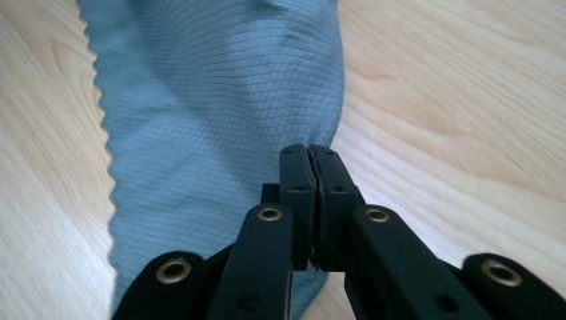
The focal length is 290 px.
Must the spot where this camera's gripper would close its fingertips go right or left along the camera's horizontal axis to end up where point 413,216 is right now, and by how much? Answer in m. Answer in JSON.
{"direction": "right", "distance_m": 0.054}

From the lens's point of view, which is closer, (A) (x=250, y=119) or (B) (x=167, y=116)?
(A) (x=250, y=119)

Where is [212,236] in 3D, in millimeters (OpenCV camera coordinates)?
(-27, 29, 111)

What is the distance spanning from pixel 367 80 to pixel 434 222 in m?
0.087

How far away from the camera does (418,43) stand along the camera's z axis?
0.613 feet

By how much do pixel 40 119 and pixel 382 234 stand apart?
173mm

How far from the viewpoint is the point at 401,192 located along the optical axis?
14.4 cm

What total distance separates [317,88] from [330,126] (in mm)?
17

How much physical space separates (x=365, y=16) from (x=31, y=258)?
0.735 ft

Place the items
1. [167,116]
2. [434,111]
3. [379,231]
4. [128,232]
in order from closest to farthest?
[379,231] → [128,232] → [167,116] → [434,111]

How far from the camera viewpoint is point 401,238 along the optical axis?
6.2 cm

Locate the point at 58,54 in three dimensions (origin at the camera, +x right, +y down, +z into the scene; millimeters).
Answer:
(-129, -61, 166)

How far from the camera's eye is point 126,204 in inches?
4.81

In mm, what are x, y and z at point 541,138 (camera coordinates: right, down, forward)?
(146, -12, 163)

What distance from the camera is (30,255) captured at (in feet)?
0.401

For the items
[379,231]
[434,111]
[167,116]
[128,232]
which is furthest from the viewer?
[434,111]

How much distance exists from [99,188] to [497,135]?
210 millimetres

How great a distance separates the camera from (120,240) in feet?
0.394

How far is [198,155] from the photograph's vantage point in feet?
0.434

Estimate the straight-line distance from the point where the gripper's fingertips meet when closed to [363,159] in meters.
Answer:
0.051

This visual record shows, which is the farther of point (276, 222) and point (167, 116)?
point (167, 116)

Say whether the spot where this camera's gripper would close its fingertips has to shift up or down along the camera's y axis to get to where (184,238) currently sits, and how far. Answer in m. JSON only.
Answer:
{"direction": "down", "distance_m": 0.023}

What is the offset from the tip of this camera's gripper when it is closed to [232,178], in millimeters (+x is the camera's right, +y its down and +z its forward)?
(-30, 1, 14)

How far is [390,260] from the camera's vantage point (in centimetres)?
5.6

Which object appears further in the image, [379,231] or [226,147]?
[226,147]

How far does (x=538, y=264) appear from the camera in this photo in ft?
0.438

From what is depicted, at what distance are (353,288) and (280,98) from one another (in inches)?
2.92
